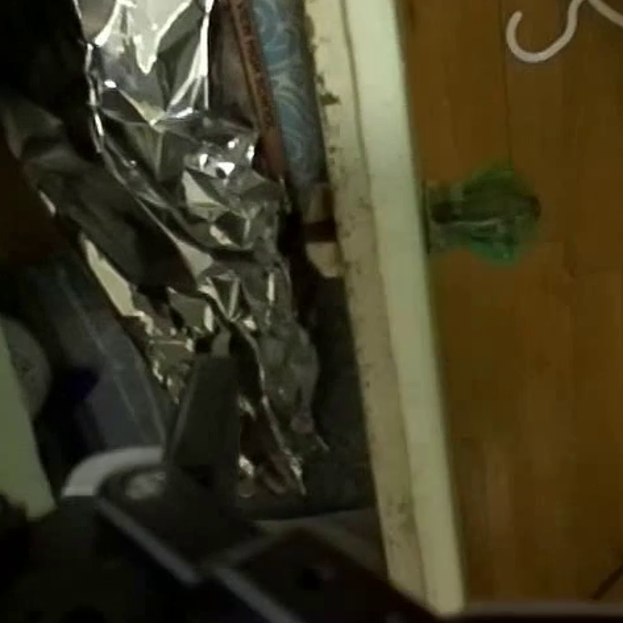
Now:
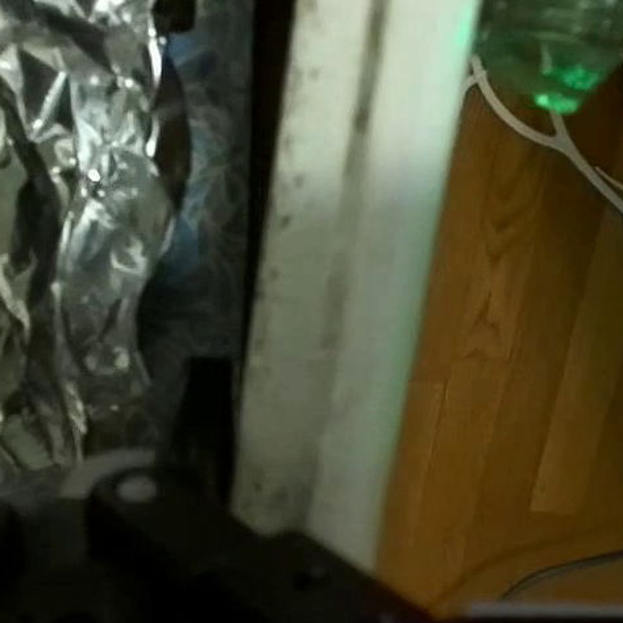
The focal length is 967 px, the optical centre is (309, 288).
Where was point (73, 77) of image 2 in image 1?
[242, 279]
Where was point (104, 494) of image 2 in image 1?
on the gripper
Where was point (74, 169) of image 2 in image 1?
[256, 330]
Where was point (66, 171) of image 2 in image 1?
[252, 333]
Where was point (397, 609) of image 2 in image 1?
on the gripper
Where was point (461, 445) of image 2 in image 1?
out of view
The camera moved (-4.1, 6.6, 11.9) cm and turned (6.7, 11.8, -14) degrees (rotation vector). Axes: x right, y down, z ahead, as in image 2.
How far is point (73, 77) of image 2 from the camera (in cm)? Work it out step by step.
In image 1: (242, 279)
Lens distortion: small
With the camera's turn undone = (242, 279) rotated by (-6.7, -11.8, 14) degrees = (27, 352)
Parallax in y = 352 - 77 = 275 px
Pixels from centre = 352 - 288 = 64 px
Depth = (focal length * move down - pixels from centre * move ahead) / parallax = (967 * 6.6 - 64 * 11.9) / 275 = (6382.2 - 761.6) / 275 = 5620.6 / 275 = 20.4 cm
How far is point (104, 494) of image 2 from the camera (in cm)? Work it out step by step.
In image 1: it moves with the camera, so can't triangulate
Estimated depth ≈ 11.3 cm
